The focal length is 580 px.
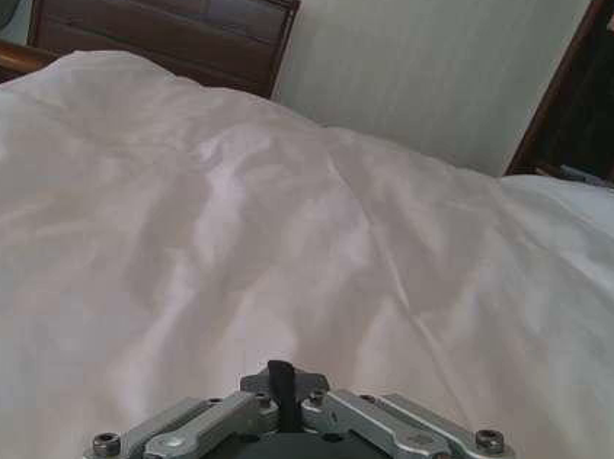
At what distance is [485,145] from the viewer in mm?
3573

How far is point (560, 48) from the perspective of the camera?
3.416 metres

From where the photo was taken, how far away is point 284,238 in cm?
56.1

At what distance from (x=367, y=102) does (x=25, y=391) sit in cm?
323.8

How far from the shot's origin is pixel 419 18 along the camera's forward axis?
127.43 inches

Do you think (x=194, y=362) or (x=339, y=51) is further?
(x=339, y=51)

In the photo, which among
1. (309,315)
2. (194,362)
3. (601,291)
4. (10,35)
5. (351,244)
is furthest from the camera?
(10,35)

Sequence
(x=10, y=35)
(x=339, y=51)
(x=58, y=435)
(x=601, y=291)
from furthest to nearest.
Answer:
1. (x=339, y=51)
2. (x=10, y=35)
3. (x=601, y=291)
4. (x=58, y=435)

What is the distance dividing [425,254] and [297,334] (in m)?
0.313

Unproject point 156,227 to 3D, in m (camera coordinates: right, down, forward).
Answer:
(-0.130, -0.002, 0.485)

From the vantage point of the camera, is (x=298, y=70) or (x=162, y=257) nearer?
(x=162, y=257)

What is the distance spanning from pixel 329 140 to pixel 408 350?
2.427 ft

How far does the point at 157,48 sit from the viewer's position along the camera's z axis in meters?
2.621

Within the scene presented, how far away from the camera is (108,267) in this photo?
39.3 centimetres

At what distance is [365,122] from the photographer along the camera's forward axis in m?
3.413

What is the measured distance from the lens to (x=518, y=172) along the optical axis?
353.5 centimetres

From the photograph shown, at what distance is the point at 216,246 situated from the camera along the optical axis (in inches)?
19.42

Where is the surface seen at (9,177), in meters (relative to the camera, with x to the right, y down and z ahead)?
(-0.243, -0.043, 0.448)

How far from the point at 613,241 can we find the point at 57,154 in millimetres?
991

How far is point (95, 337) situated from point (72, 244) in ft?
0.329

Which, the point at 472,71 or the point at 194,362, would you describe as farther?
the point at 472,71

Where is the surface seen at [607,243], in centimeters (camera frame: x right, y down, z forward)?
(51.7, 2.5, 104.6)

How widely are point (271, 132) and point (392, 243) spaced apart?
14.24 inches
